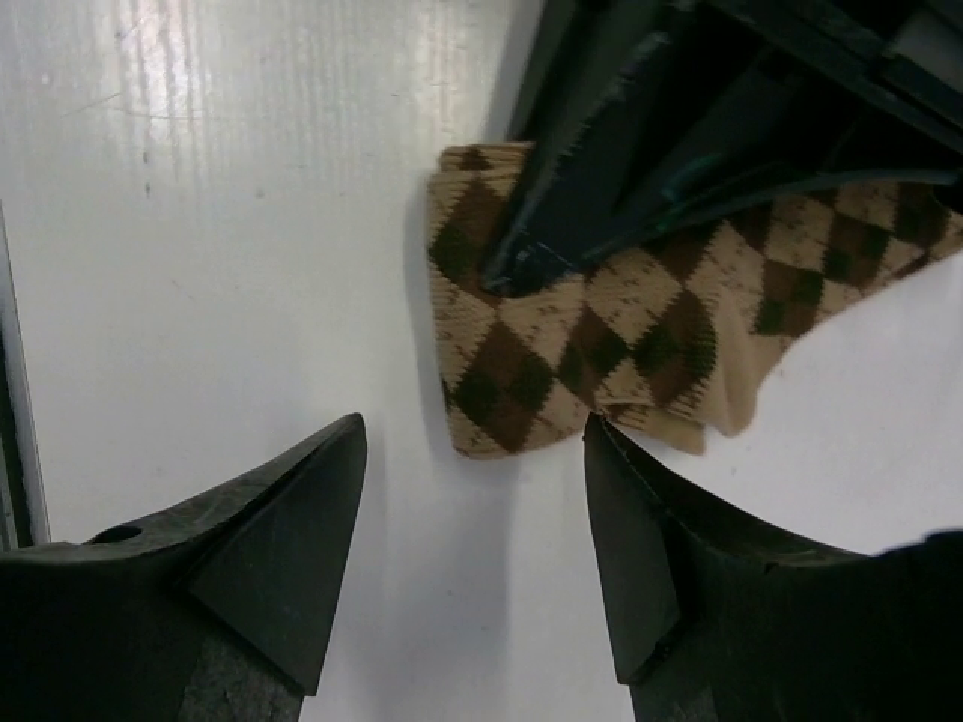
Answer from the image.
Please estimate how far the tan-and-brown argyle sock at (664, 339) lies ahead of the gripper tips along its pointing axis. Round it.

~4 cm

